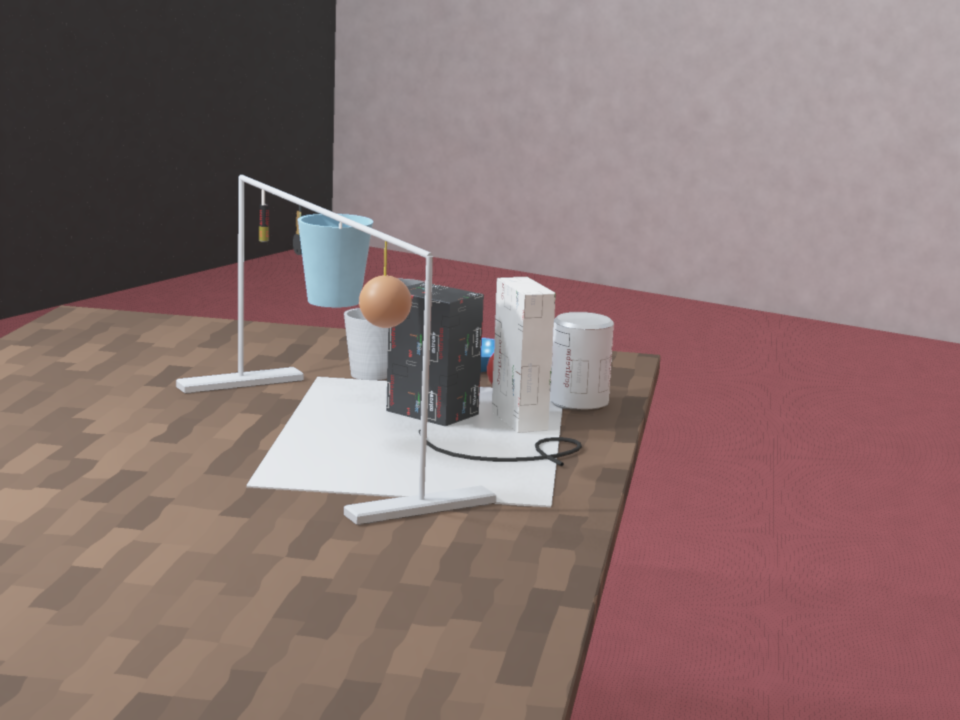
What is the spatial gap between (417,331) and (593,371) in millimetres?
230

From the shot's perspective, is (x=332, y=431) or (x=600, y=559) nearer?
(x=600, y=559)

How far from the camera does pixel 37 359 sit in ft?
7.19

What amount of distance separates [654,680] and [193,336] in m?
1.01

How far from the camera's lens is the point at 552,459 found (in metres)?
1.86

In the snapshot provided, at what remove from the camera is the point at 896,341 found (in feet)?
16.96

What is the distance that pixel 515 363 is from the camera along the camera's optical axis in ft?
6.41

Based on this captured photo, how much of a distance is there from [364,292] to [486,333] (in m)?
3.34

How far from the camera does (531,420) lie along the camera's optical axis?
1.96 meters

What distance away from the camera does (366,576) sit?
1527 millimetres

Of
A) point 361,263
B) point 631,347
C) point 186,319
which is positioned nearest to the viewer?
point 361,263

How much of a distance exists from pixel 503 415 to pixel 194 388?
39.0cm

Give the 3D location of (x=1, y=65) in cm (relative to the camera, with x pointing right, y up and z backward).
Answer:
(-138.2, 85.0, -480.7)

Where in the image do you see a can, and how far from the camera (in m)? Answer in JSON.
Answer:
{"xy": [581, 361], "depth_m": 2.035}

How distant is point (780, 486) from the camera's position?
379.1cm

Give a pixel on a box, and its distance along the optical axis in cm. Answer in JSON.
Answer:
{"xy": [523, 354], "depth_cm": 193.5}

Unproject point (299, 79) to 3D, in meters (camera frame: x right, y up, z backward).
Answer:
(-0.653, 1.014, -6.019)

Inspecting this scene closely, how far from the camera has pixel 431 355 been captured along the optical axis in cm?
196.3

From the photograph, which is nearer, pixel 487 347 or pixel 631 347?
pixel 487 347
